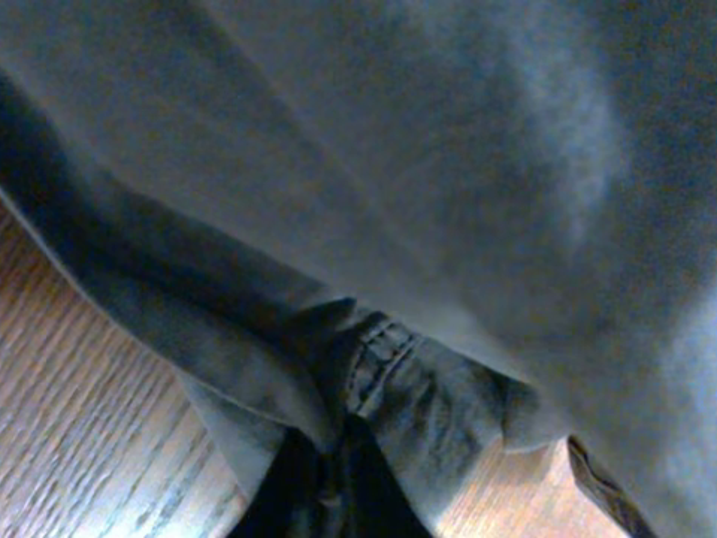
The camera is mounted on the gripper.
the spot at <539, 287> depth from viewpoint: 9.4 cm
the spot at <305, 389> depth from viewpoint: 10.2 cm
the spot at <578, 93> depth from viewpoint: 8.8 cm
the spot at <529, 180> depth from viewpoint: 8.7 cm
the spot at <602, 115> depth from viewpoint: 9.0 cm
the spot at <584, 329> depth from viewpoint: 9.6 cm
distance camera to the spot at <344, 221>: 9.3 cm
